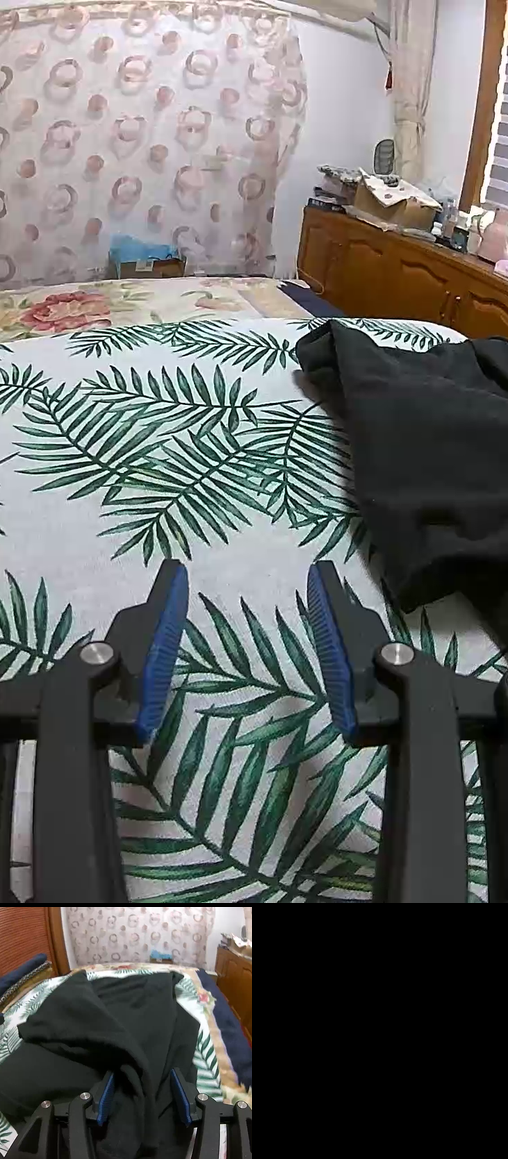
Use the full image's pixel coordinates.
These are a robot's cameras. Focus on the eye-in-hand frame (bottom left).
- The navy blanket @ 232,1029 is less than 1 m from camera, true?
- yes
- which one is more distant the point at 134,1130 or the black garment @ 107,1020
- The black garment @ 107,1020 is more distant.
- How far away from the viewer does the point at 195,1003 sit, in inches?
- Estimated at 8.4 in.
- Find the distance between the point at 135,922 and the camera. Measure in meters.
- 1.492 m.
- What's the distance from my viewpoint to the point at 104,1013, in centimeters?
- 13.7 cm or so.
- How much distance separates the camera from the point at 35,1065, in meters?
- That's 0.126 m.
